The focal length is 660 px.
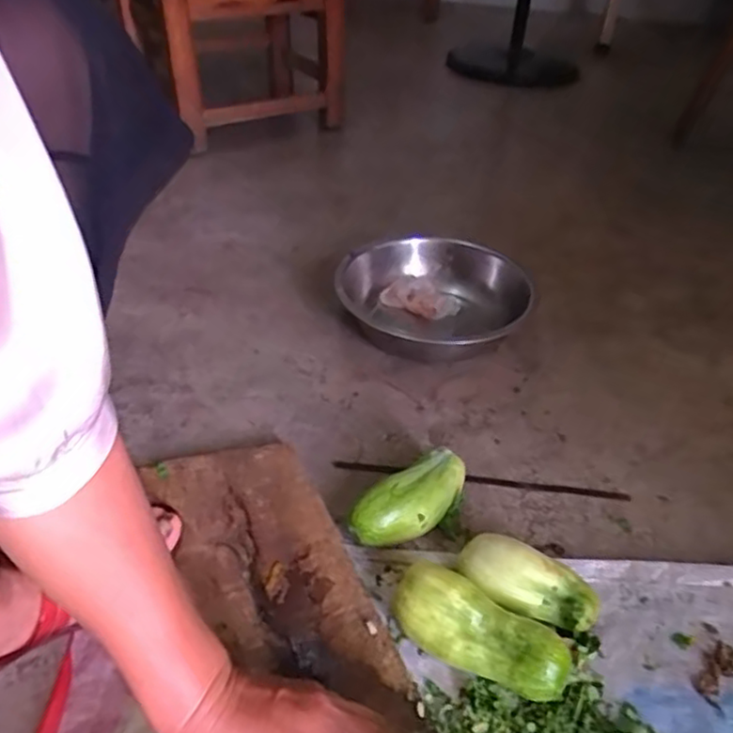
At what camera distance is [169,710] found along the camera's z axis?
14.57 inches

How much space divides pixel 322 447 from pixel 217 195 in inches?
25.78

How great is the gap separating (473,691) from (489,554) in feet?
0.34

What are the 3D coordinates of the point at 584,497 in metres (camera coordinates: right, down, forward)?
(0.223, 0.133, 0.662)

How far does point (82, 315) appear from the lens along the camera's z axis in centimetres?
30.9

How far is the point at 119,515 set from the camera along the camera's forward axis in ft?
1.17

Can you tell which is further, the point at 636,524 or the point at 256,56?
the point at 256,56

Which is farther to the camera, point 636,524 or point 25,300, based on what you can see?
point 636,524

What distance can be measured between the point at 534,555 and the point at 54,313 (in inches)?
16.18

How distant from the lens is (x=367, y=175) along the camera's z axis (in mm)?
1386

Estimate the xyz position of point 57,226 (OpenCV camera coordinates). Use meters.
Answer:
(-0.137, -0.063, 0.298)

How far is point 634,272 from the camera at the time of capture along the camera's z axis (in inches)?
41.49

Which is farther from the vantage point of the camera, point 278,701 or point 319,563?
point 319,563

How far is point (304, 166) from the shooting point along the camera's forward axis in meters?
1.25

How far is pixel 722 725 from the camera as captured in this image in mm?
491

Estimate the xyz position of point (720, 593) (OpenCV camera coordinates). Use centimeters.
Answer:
(31.6, 20.3, 57.7)

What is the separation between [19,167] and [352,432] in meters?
0.47

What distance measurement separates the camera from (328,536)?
1.920 ft

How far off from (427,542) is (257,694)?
257mm

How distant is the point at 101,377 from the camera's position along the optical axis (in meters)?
0.32

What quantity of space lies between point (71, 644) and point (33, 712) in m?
0.05

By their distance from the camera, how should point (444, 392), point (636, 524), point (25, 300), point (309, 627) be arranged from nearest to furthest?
point (25, 300) → point (309, 627) → point (636, 524) → point (444, 392)

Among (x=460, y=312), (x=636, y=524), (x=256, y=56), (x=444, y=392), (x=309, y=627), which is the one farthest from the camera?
(x=256, y=56)
